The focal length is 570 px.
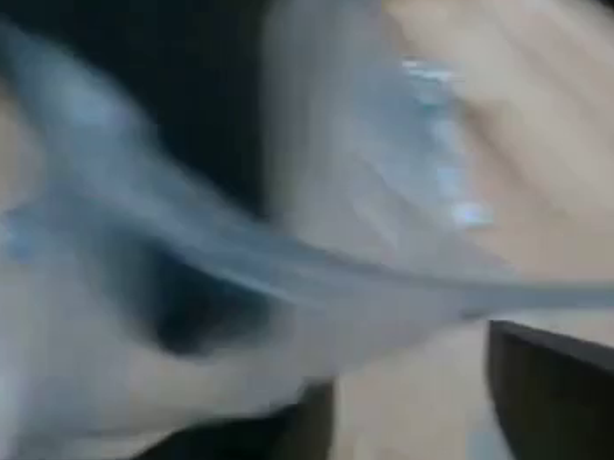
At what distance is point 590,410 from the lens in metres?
0.068

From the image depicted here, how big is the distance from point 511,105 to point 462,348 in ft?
0.637

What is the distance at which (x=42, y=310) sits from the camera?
10.69 inches

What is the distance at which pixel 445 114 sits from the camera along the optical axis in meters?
0.363

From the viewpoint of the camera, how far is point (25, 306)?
27.4 cm

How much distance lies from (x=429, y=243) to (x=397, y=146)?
82 mm

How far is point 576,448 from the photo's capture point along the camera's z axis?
0.225ft

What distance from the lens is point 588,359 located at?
3.02 inches

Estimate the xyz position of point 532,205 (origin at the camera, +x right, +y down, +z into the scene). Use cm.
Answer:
(12.5, -1.4, 30.4)

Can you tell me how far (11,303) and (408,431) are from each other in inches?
7.56

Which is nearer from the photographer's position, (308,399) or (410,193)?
(308,399)

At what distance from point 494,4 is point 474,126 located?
0.174 metres

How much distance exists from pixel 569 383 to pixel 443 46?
38.8cm

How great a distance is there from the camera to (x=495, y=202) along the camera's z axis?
308 mm

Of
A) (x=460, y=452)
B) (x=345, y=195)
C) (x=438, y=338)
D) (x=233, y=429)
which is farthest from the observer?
(x=345, y=195)

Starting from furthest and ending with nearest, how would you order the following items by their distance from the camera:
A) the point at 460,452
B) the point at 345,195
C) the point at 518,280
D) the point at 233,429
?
1. the point at 345,195
2. the point at 518,280
3. the point at 460,452
4. the point at 233,429

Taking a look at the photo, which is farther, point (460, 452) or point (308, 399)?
point (460, 452)

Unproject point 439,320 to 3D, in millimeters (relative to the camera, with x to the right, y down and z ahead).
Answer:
(60, 41, 248)

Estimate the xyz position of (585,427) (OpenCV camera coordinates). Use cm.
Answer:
(3.5, 2.5, 6.7)

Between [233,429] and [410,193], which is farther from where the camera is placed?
[410,193]

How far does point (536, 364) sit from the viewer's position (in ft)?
0.269

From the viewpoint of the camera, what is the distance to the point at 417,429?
0.222 metres

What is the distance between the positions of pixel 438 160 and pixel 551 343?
0.256 metres
